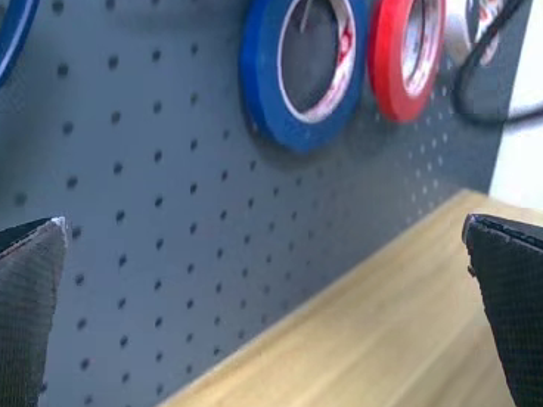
Of the spot at pixel <118, 12> and the spot at pixel <325, 398>, the one nearer the lens is the spot at pixel <118, 12>.
Between the spot at pixel <114, 373> and the spot at pixel <539, 388>, the object deeper in the scene is the spot at pixel <114, 373>.
The distance between the camera and the spot at pixel <261, 123> comes out to 12.8 in.
From the spot at pixel <261, 123> to the spot at pixel <118, 12> it is 4.3 in.
Along the camera's viewing axis, the spot at pixel <323, 61> is 14.4 in out.
Looking through the camera, the spot at pixel <397, 378> is about 15.6 in away.
